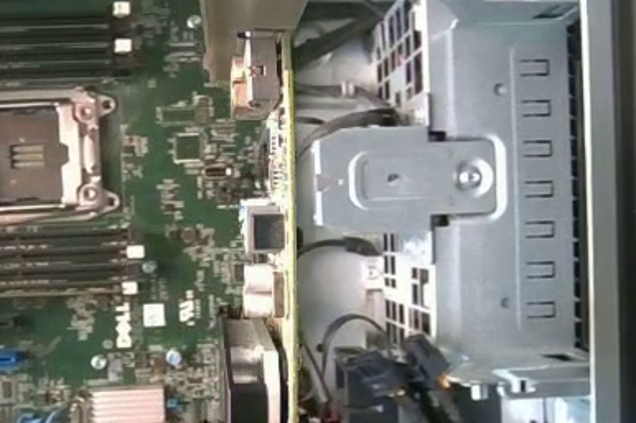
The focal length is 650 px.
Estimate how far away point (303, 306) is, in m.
0.40
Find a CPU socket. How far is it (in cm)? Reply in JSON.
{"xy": [23, 148], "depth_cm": 37.1}
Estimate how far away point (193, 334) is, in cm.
37.9
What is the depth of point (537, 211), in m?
0.30
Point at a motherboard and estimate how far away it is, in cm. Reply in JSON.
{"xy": [30, 218], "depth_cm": 37.1}
